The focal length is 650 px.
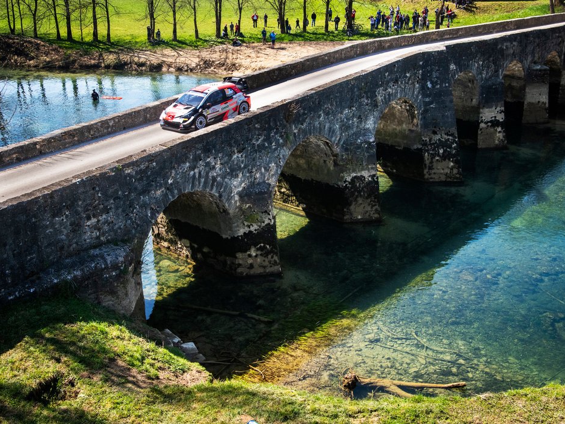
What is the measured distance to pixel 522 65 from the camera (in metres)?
35.0

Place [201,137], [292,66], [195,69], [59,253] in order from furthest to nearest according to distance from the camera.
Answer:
1. [195,69]
2. [292,66]
3. [201,137]
4. [59,253]

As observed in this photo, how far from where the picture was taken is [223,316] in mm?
18417

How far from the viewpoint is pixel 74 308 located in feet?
45.7

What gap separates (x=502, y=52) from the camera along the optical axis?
105 feet

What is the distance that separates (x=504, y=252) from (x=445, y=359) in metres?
7.11

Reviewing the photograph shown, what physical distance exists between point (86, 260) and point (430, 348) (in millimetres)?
8967

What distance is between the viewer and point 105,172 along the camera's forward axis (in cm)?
1522

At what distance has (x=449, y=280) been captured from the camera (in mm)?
20625

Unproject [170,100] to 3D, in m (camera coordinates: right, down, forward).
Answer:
(-3.90, -3.89, 22.71)

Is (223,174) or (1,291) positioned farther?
(223,174)

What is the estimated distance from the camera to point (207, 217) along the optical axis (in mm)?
20077

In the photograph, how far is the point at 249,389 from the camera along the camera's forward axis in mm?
12996

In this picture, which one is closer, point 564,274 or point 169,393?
point 169,393

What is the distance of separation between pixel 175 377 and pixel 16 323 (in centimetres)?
336

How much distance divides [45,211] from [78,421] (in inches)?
196

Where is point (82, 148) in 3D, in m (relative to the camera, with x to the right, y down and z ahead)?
(-5.81, -1.84, 19.00)

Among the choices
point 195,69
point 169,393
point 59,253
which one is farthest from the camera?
point 195,69

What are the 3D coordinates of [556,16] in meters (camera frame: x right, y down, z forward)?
(18.81, -13.44, 44.64)

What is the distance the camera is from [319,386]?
15.4 m

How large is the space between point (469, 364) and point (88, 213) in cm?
1004

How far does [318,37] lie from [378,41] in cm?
2220

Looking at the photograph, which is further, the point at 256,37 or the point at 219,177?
the point at 256,37
